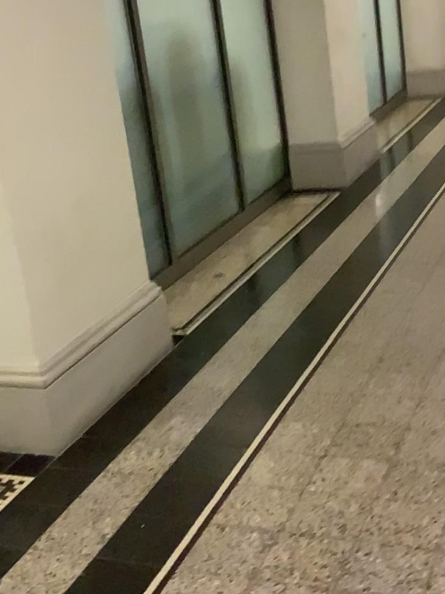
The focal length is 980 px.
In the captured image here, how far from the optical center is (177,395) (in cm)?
347

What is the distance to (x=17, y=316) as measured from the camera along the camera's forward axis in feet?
10.1

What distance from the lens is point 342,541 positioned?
98.2 inches

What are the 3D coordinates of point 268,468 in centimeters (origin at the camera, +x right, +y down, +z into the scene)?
(13, 50, 290)

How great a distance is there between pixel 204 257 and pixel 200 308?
2.00ft

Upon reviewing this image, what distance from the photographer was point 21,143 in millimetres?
2991

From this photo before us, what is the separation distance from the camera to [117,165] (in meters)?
3.56

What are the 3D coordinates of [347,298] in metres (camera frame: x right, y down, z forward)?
(0.53, 0.01, 4.16)

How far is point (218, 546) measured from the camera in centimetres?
255

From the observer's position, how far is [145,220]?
4.11 metres

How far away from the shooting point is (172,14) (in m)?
4.69

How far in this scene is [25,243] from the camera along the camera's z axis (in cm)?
304

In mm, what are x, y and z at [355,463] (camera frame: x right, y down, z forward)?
(380, 473, 2848)
